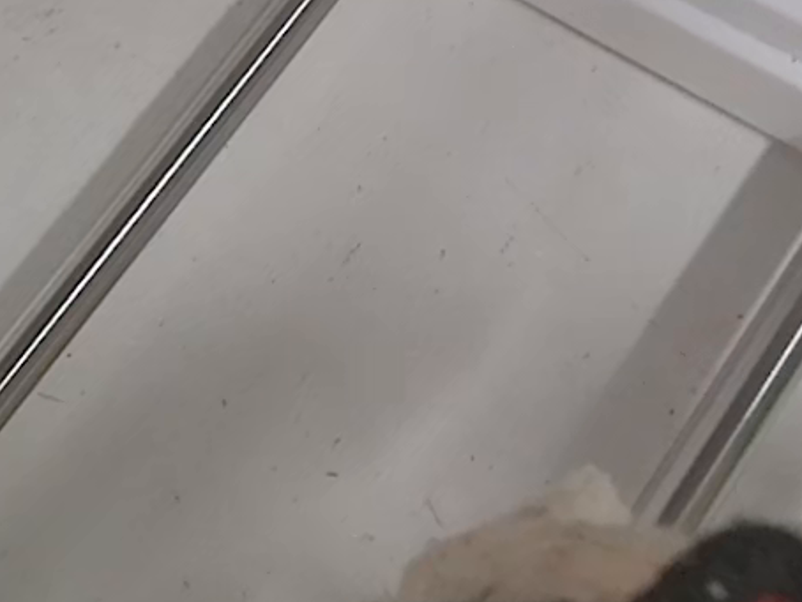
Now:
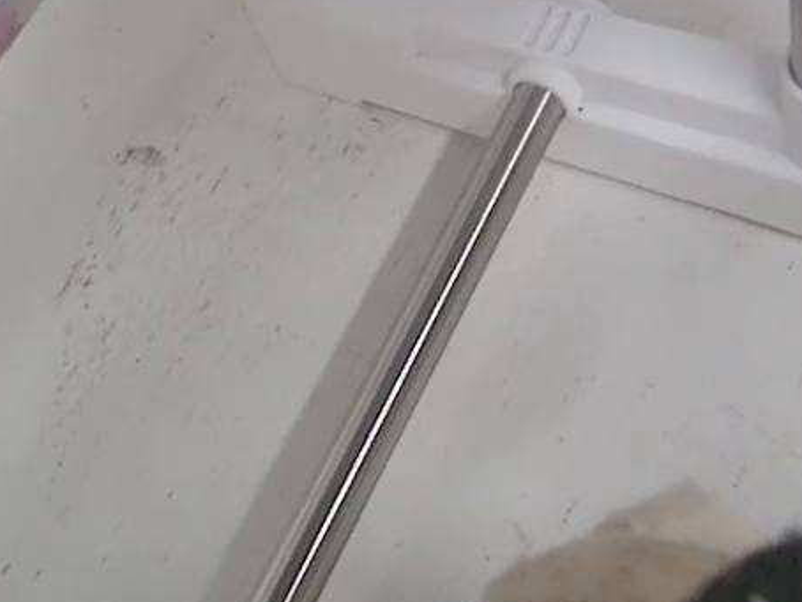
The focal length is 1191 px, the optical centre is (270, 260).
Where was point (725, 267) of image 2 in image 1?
[537, 60]
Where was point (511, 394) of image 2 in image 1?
[324, 141]
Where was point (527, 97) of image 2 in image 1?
out of view
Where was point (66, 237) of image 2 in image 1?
out of view
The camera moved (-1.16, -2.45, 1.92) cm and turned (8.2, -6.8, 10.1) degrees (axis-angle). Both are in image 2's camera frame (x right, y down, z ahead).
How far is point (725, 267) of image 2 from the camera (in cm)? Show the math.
Match in image 1: (537, 60)
Lens distortion: small, but non-square pixels can throw off triangulation
Depth by eye ≈ 33.7 cm
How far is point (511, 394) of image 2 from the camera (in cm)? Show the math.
Match in image 1: (324, 141)
Lens distortion: small, but non-square pixels can throw off triangulation
Depth by eye ≈ 34.5 cm
